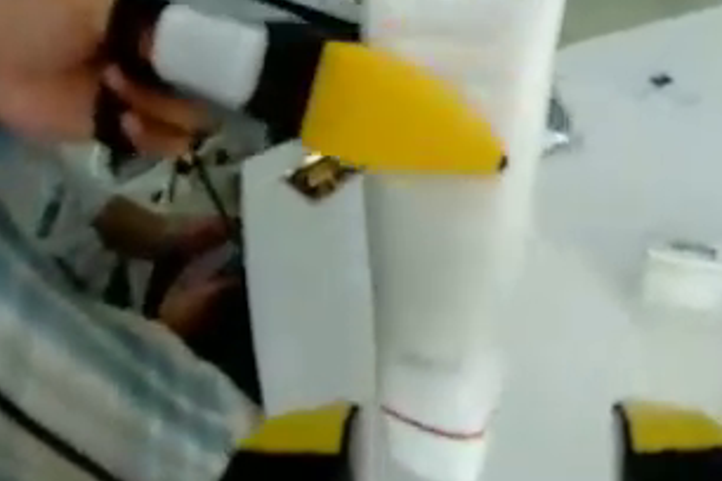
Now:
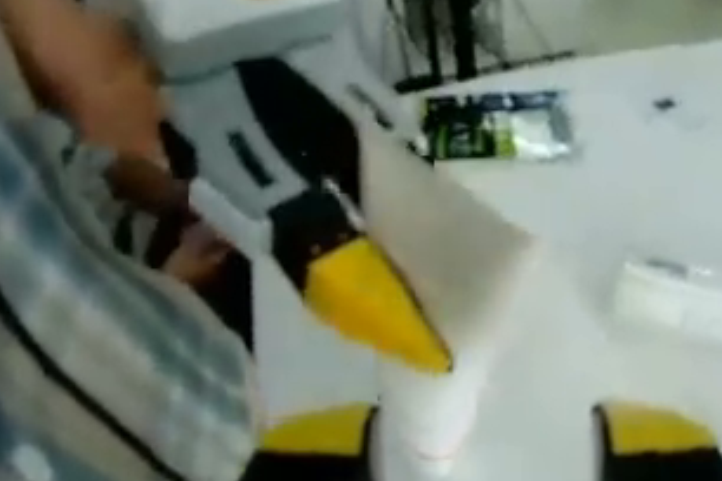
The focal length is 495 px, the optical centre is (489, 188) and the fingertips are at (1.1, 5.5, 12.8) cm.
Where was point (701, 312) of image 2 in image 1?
out of view
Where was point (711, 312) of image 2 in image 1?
out of view
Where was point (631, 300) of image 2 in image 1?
[658, 287]
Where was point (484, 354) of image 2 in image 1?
[496, 352]
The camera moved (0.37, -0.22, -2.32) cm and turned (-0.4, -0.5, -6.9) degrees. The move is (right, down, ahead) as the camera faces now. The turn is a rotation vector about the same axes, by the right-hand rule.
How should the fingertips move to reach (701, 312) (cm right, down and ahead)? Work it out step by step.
Same point in image 1: out of view, so can't triangulate
Depth ≈ 26.2 cm
Right of the camera ≈ 12.3 cm
Down from the camera ≈ 7.2 cm
From the fingertips = (right, down, depth) − fingertips = (12.3, 7.2, 26.2) − (1.1, 5.5, 12.8) = (11.2, 1.7, 13.4) cm
If I closed now, would that point be between the fingertips? no
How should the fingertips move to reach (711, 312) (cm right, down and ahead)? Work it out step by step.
Same point in image 1: out of view, so can't triangulate
Depth ≈ 26.0 cm
Right of the camera ≈ 12.9 cm
Down from the camera ≈ 7.2 cm
From the fingertips = (right, down, depth) − fingertips = (12.9, 7.2, 26.0) − (1.1, 5.5, 12.8) = (11.8, 1.7, 13.2) cm
If I closed now, would that point be between the fingertips? no
